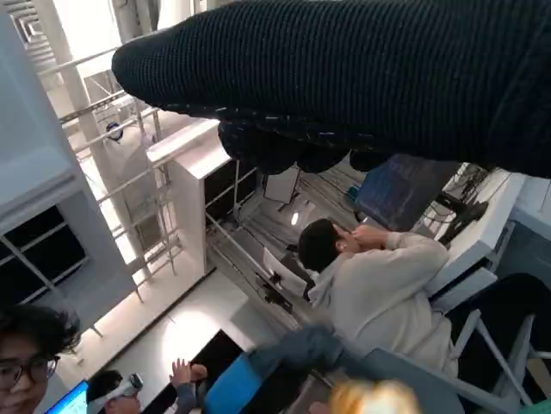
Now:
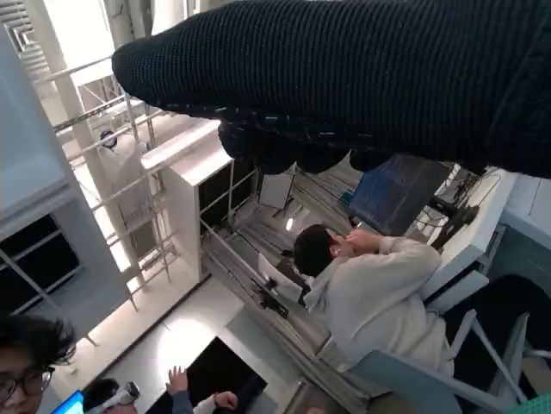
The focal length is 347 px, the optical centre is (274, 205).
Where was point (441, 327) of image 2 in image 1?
[446, 327]
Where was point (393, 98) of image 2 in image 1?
on the gripper
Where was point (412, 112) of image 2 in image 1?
on the gripper
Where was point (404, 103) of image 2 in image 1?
on the gripper
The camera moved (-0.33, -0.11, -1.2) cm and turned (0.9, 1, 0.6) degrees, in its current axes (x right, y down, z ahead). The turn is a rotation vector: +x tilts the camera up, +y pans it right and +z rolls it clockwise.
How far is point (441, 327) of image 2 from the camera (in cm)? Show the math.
In image 1: (446, 327)
Lens distortion: small
Corrected for the turn = (446, 327) rotated by (-0.9, -1, -0.6) degrees = (441, 330)
Disparity in y = 330 - 327 = 3 px, too small to triangulate
Depth by eye ≈ 113.7 cm
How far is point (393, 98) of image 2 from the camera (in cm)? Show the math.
In image 1: it moves with the camera, so can't triangulate
Depth by eye ≈ 6.2 cm
